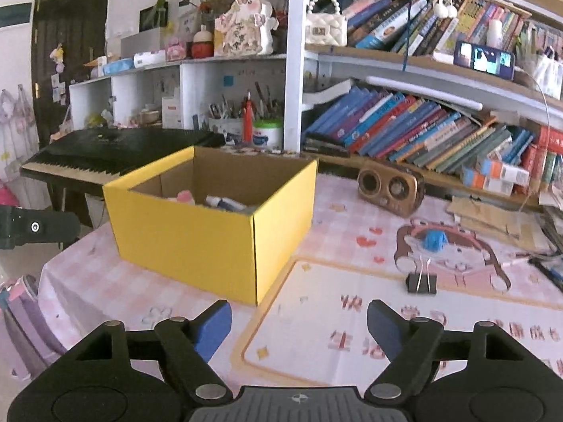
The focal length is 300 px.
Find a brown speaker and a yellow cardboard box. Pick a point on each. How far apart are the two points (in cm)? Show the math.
Brown speaker: pixel (390, 188), depth ≈ 55.8 cm
Yellow cardboard box: pixel (189, 244), depth ≈ 32.2 cm
Offset across the image ≈ 32.1 cm
Depth offset = 55.8 - 32.2 = 23.6 cm
Distance = √(offset across the image² + depth offset²) = √(32.1² + 23.6²) = 39.8 cm
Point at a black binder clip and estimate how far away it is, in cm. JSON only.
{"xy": [420, 280], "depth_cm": 37.2}
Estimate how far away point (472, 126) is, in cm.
64.1
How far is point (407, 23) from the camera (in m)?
0.568
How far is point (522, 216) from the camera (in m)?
0.589
